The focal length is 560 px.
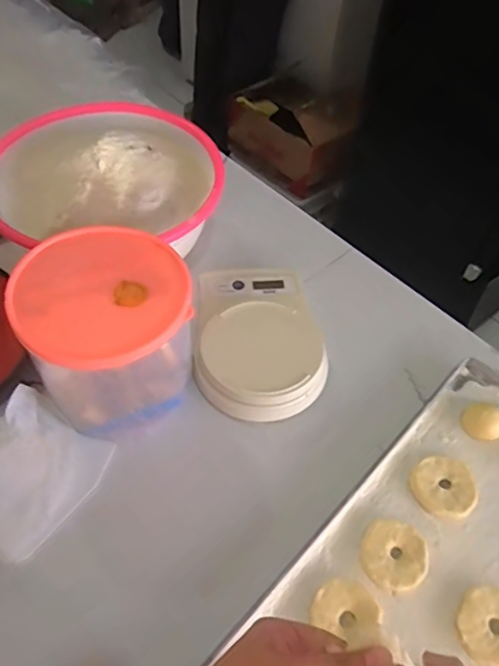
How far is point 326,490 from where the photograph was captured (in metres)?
0.509

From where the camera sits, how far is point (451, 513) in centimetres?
50.6

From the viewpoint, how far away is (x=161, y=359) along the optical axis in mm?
511

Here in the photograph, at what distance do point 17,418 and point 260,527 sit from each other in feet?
0.797

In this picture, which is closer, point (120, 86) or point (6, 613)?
point (6, 613)

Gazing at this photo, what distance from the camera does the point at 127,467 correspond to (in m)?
0.528

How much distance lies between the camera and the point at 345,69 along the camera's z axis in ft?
5.481

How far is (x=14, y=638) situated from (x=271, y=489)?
0.788ft

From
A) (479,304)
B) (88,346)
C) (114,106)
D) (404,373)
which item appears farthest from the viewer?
(479,304)

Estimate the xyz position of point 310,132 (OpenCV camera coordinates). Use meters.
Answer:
(0.170, -0.560, 1.569)

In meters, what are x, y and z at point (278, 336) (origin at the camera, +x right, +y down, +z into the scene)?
(0.030, 0.004, 0.578)

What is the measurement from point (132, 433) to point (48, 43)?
2.096ft

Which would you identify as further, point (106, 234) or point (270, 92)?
point (270, 92)

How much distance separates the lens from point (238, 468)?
533 mm

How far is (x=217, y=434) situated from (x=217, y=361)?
7.1 centimetres

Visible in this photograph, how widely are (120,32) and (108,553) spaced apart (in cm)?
243.3

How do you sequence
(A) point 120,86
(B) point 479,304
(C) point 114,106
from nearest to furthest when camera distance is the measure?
(C) point 114,106 < (A) point 120,86 < (B) point 479,304

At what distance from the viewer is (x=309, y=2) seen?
159.1 cm

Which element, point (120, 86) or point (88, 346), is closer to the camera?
point (88, 346)

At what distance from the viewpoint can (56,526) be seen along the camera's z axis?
49.0 centimetres

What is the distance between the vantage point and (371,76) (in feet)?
4.433

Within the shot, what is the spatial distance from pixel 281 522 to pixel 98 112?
0.534 m

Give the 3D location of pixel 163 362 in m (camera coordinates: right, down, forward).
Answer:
(-0.079, 0.027, 0.518)
